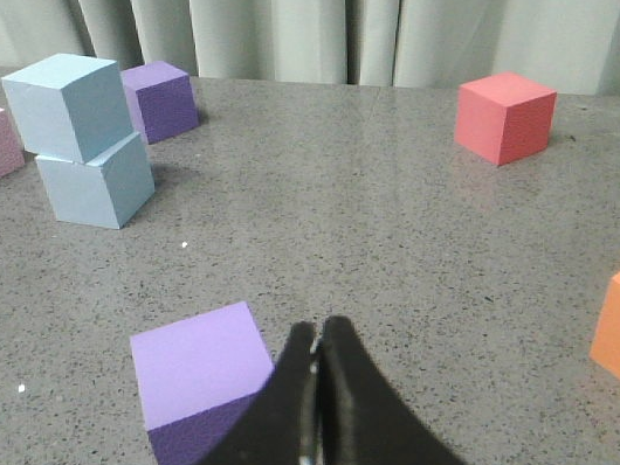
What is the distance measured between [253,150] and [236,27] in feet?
0.739

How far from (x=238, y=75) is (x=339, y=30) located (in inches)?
6.11

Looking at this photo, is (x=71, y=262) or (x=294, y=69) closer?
(x=71, y=262)

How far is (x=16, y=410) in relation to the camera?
13.37 inches

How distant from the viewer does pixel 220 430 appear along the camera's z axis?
26.9cm

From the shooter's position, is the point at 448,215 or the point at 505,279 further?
the point at 448,215

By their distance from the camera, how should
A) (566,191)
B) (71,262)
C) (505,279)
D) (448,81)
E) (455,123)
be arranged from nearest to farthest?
(505,279), (71,262), (566,191), (455,123), (448,81)

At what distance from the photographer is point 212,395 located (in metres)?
0.265

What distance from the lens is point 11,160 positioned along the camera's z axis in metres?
0.558

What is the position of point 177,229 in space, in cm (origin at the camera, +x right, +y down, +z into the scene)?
(-10.9, -0.3, 47.4)

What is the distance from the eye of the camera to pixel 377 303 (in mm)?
393

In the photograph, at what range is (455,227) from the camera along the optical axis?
458 mm

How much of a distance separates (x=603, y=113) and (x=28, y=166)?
23.20 inches

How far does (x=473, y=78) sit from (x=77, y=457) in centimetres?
58.5

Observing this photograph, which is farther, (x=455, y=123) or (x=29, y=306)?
(x=455, y=123)

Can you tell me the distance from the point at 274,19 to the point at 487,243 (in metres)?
0.416

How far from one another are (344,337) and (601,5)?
622mm

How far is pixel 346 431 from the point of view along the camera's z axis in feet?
0.256

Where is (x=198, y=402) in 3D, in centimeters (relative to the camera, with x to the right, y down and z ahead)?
(-5.0, 7.6, 26.3)

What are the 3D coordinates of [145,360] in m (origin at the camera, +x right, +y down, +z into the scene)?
(-0.079, 0.062, 0.285)

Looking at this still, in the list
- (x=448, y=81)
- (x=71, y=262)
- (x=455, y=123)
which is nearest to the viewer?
(x=71, y=262)

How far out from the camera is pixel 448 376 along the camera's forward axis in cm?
34.1

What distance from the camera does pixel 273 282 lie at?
41.5 cm
